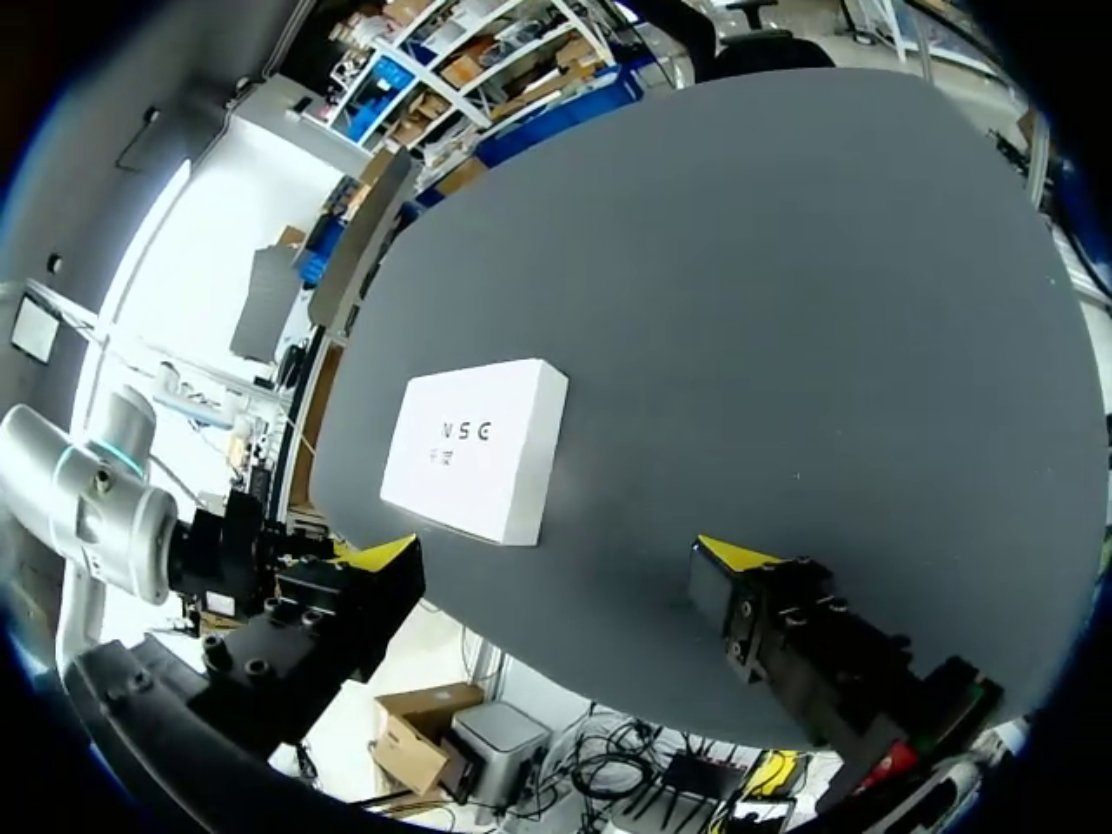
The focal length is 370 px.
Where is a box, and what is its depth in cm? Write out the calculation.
Position in the image: (476, 433)
Edges: (455, 529), (490, 364)
Size in pixels = √((490 - 455)² + (529 - 364)²) = 169 px
Real size ≈ 13.8 cm
Distance = focal length · real size / size in pixels = 370 · 13.8 / 169 = 30.2 cm
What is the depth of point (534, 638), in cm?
24.2
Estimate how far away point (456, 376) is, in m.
0.33
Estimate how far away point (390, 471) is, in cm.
35.6
